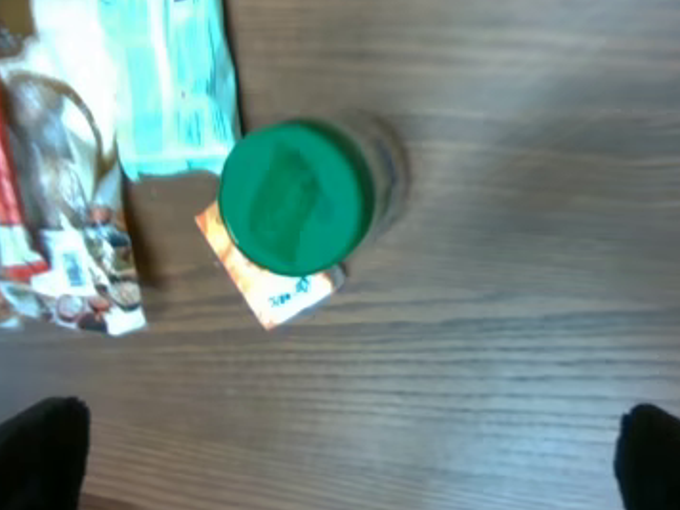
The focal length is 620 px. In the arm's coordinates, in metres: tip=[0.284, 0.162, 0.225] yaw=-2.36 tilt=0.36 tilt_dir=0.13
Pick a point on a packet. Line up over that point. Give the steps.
Packet: pixel (20, 63)
Where the gripper would land: (492, 181)
Offset right in the image ≈ -0.268 m
Offset up in the image ≈ 0.059 m
Image right, in the arm's axes = (cos(yaw), sin(yaw)) = (cos(-2.36), sin(-2.36)) = (-0.710, -0.704)
Image up, in the arm's axes = (-sin(yaw), cos(yaw)) = (0.704, -0.710)
Move = offset right * image right + offset up * image up = -0.268 * (-0.710, -0.704) + 0.059 * (0.704, -0.710) = (0.232, 0.147) m
Goal = tip + move = (0.284, 0.162) + (0.232, 0.147) = (0.516, 0.309) m
Distance to move = sqrt(0.232^2 + 0.147^2) = 0.275 m
Lined up before moving (within 0.02 m)? 0.275 >= 0.02, so no
